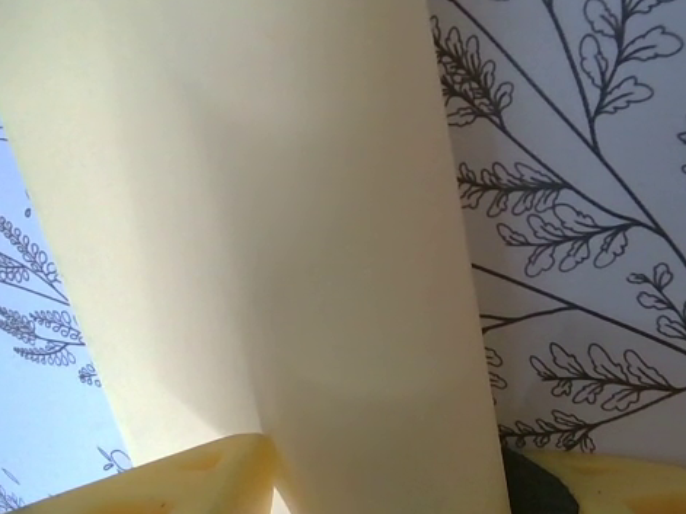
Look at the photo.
(1) how far left or right do the fingers have to go to be in line with the paper near [207, 61]
Roughly is fine.
Solution: 3 cm to the left
(2) How far should I advance the hand so its fingertips are level with the paper near [207, 61]? Roughly is fine.
Solution: ~1 cm
